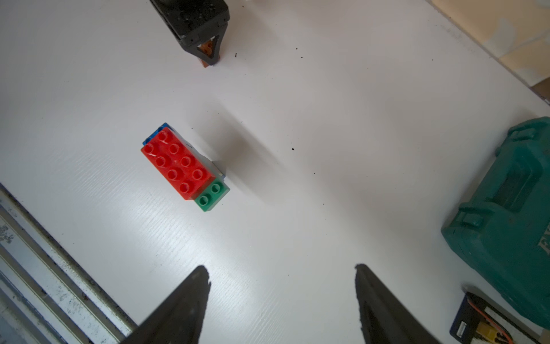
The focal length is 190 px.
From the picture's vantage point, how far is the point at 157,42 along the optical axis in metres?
0.32

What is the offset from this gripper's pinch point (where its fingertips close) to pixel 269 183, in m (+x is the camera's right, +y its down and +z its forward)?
(-0.014, -0.030, 0.207)

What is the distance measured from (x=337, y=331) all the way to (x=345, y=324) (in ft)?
0.04

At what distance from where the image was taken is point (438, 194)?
322mm

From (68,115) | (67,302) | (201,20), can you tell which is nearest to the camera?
(201,20)

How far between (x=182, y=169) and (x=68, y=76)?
294 mm

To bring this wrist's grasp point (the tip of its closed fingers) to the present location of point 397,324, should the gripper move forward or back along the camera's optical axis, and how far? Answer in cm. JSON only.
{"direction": "back", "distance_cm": 2.9}

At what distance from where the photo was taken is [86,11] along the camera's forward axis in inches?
12.47

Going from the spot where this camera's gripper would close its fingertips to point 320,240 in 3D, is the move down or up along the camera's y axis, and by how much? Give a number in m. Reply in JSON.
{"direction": "down", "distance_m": 0.051}

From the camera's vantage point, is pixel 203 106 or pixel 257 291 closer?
pixel 257 291

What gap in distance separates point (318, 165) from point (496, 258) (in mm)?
260

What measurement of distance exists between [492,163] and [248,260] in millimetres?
445

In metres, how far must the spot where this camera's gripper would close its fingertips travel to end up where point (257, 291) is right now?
0.22

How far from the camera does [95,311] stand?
262mm

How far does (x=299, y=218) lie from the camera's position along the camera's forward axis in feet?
0.98

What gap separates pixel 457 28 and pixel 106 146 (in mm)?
655

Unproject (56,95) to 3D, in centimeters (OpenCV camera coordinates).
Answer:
(-34.0, -10.5, 29.5)

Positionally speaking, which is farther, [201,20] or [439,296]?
[439,296]

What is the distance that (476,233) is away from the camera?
25.9 cm

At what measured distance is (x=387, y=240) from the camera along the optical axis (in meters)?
0.30

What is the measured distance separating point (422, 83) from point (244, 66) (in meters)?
0.32

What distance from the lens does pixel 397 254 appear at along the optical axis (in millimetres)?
302

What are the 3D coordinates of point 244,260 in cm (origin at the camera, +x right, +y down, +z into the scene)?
(-5.0, 12.5, 28.4)

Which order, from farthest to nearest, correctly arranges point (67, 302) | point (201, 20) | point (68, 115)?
point (68, 115) → point (67, 302) → point (201, 20)

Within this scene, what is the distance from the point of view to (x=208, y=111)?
1.019ft

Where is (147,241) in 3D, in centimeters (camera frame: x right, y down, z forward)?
(-18.9, 9.7, 27.7)

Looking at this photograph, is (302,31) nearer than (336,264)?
No
